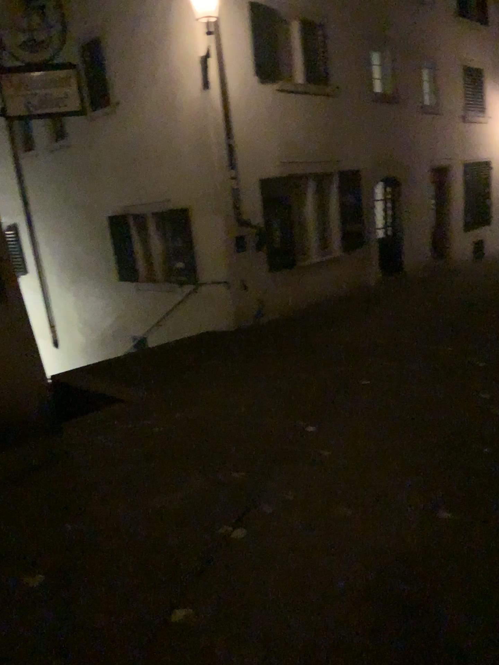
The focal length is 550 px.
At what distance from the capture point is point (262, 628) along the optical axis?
2.36 m

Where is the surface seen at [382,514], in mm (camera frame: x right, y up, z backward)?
(787, -1113, -3242)

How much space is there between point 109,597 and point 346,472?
1868mm

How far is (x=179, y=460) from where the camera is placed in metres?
4.39

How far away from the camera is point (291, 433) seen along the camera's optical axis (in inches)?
189

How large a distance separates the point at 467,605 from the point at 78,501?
248 cm

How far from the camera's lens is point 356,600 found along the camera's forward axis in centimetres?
246

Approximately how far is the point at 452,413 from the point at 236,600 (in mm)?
2885

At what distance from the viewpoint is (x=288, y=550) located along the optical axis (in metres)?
2.96

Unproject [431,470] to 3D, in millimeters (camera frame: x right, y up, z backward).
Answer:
(1252, -992, -3768)

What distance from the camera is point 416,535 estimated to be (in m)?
2.96

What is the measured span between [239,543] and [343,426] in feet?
6.54

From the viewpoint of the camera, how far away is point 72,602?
2609mm

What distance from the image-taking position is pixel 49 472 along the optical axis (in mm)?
4215

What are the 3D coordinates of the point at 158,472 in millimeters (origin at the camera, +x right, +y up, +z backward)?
(-676, -1111, -4148)

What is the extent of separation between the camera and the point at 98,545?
3.11 m
